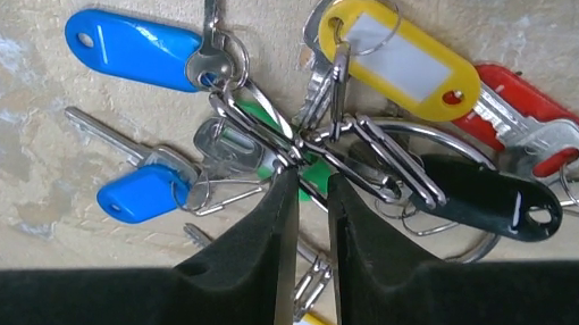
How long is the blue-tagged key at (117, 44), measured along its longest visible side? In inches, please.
roughly 1.6 in
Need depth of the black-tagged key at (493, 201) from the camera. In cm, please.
roughly 13.3 cm
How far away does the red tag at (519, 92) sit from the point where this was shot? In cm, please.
roughly 12.5 cm
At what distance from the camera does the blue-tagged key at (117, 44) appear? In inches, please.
roughly 5.3 in
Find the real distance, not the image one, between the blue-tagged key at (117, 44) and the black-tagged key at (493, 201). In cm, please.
roughly 12.4 cm
